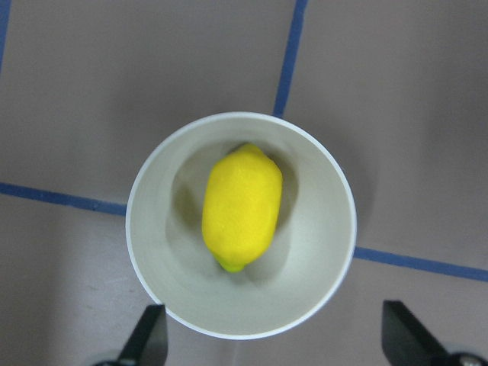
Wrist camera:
Question: gripper axis vs the lemon: inside 20mm? Yes or no?
Answer: No.

Question: Along the approach axis, how far is the lemon ahead of the jaws, in millimeters? Digits only.
Answer: 93

